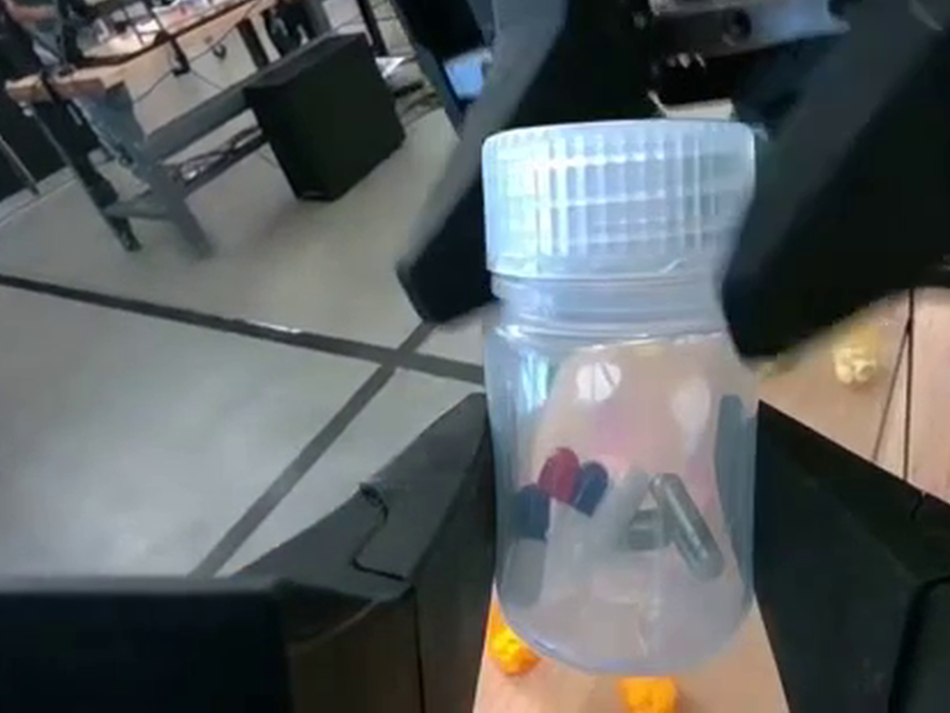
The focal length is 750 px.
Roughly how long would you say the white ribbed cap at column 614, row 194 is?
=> 3.3 centimeters
